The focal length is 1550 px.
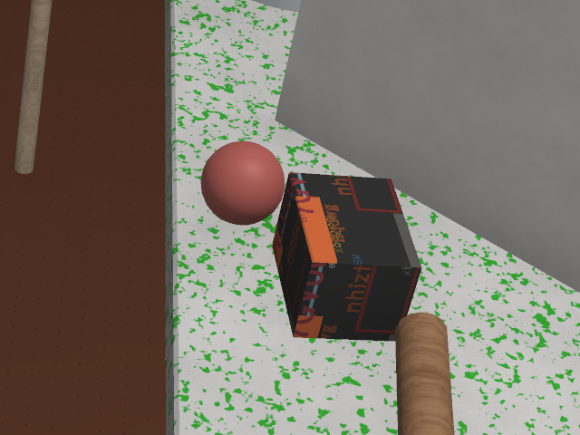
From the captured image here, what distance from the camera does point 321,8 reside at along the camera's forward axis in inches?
32.63

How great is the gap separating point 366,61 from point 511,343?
17.3cm

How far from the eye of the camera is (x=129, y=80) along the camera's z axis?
2547 millimetres

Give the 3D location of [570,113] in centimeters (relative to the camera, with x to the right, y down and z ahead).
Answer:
(13.9, -5.1, 76.4)

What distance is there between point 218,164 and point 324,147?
0.361ft

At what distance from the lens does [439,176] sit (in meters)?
0.827

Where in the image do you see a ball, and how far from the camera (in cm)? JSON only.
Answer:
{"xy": [242, 183], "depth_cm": 76.6}

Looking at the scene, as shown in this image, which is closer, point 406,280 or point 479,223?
point 406,280

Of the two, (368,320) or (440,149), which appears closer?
(368,320)

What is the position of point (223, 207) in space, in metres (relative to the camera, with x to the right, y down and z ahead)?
(-0.033, -0.005, 0.772)

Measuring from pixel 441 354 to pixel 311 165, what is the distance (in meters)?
0.181

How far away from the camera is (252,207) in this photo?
771 mm

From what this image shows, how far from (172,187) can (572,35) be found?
221 millimetres

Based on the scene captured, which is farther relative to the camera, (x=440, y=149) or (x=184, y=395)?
(x=440, y=149)

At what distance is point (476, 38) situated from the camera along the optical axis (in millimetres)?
779

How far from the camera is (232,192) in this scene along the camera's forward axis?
0.767 metres

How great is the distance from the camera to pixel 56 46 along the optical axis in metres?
2.587

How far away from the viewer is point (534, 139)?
782 millimetres
